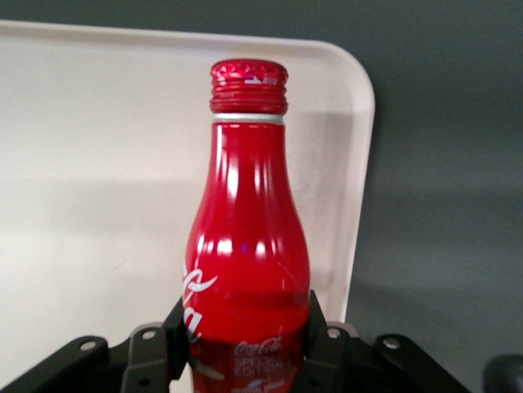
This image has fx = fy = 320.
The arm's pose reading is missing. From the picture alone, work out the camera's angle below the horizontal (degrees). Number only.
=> 81
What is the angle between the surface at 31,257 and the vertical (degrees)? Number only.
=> 90
